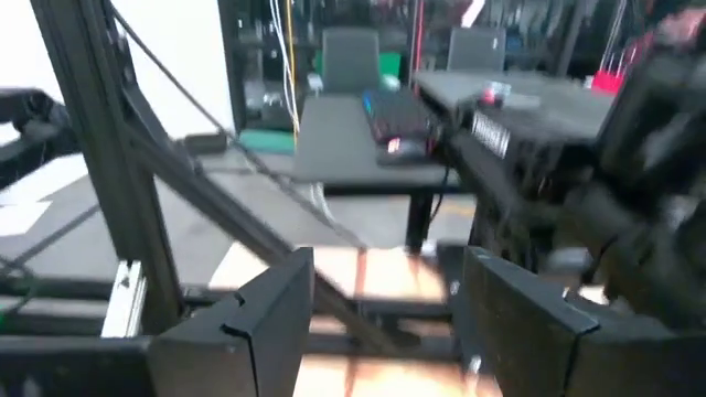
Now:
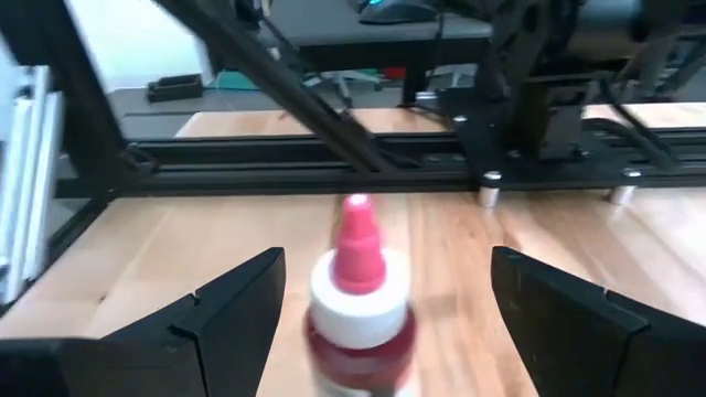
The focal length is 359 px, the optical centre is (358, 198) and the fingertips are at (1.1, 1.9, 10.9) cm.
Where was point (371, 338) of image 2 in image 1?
out of view
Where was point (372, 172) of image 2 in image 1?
[375, 349]
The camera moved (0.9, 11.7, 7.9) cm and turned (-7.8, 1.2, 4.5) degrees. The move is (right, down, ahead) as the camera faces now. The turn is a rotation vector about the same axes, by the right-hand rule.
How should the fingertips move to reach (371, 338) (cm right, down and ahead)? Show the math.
Same point in image 1: out of view, so can't triangulate
Depth: about 9.2 cm
Right of the camera = (x - centre x) * depth / focal length = (371 - 358) * 9.2 / 359 = 0.3 cm
Down from the camera = (y - centre y) * depth / focal length = (338 - 198) * 9.2 / 359 = 3.6 cm
Offset = (right, down, depth) - fingertips = (0.3, 3.6, 9.2) - (1.1, 1.9, 10.9) = (-0.8, 1.7, -1.7) cm
Between the fingers? maybe
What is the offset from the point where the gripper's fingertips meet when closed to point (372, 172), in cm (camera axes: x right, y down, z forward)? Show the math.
Same point in image 1: (375, 349)
Lens distortion: small
Without the rotation = (375, 349) rotated by (7.8, -1.2, -4.5) degrees = (376, 293)
Shift in y = 293 - 172 = 121 px
Pixels from centre = 293 - 198 = 95 px
Depth = (focal length * move down - pixels from centre * move ahead) / shift = (359 * 11.7 - 95 * 7.9) / 121 = (4200.3 - 750.5) / 121 = 3449.8 / 121 = 28.5 cm
Right of the camera = (x - centre x) * depth / focal length = (372 - 358) * 28.5 / 359 = 1.1 cm
Down from the camera = (y - centre y) * depth / focal length = (172 - 198) * 28.5 / 359 = -2.1 cm
Offset = (right, down, depth) - fingertips = (1.1, -2.1, 28.5) - (1.1, 1.9, 10.9) = (0.0, -4.0, 17.6) cm
Between the fingers? no
